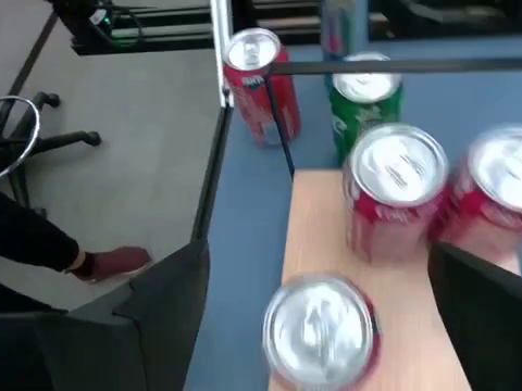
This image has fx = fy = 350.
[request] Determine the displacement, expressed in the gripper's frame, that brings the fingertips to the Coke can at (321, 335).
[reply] You'd move 0.004 metres right, 0.067 metres down and 0.041 metres forward.
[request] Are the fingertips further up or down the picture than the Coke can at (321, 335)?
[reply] In the picture, the fingertips appear further up.
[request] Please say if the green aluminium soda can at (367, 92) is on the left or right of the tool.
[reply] Hmm, right.
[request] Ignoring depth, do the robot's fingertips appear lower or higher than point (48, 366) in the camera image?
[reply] In the camera image, the robot's fingertips appear higher than point (48, 366).
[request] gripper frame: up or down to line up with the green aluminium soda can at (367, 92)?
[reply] The gripper should go up.
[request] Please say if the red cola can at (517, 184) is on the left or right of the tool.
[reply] Hmm, right.
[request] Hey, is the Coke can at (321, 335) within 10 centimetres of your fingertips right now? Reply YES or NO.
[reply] YES.
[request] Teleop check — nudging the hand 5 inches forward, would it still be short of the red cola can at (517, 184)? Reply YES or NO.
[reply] NO.
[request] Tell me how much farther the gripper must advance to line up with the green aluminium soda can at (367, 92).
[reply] Close to 0.201 metres.
